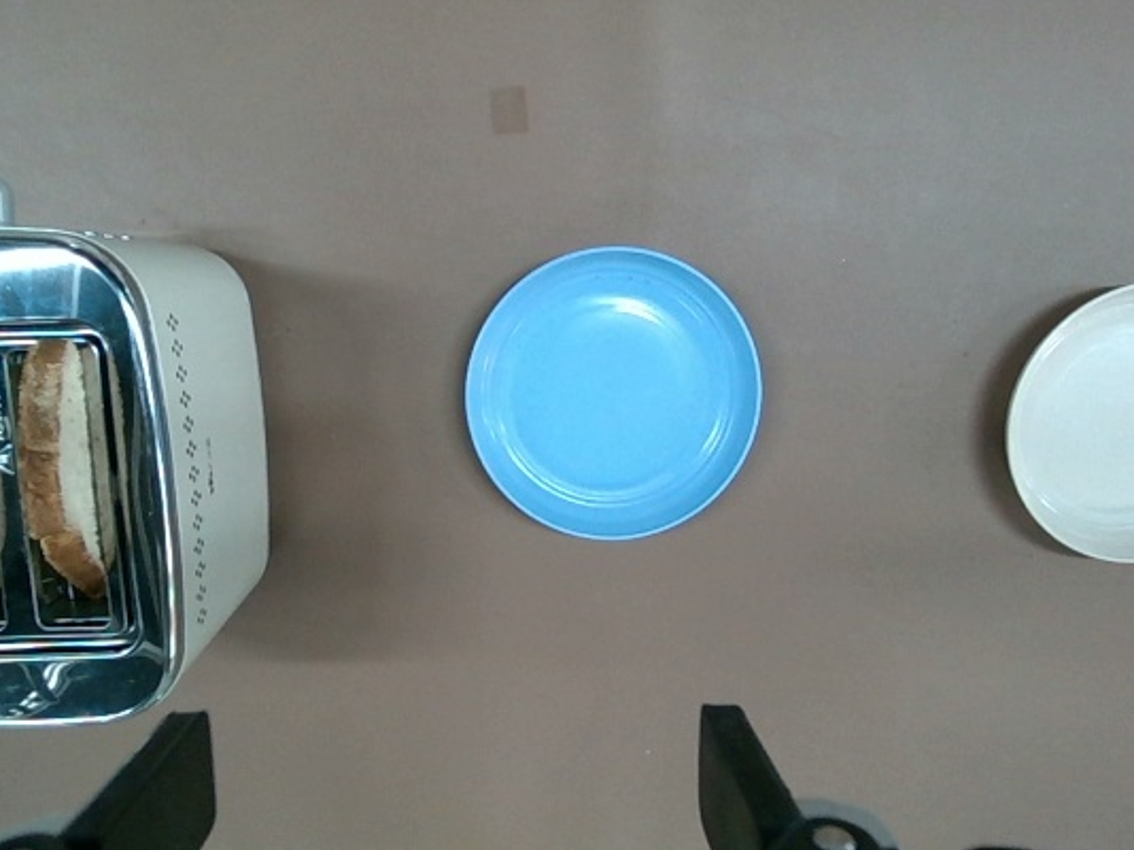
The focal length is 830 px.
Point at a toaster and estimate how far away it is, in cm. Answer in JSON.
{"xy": [200, 470], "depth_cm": 43.8}
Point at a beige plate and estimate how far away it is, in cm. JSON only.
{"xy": [1113, 421], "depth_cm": 56.4}
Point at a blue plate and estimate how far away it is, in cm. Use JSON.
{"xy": [612, 392], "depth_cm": 56.7}
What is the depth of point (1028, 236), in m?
0.560
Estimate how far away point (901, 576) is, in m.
0.599
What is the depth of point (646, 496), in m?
0.576
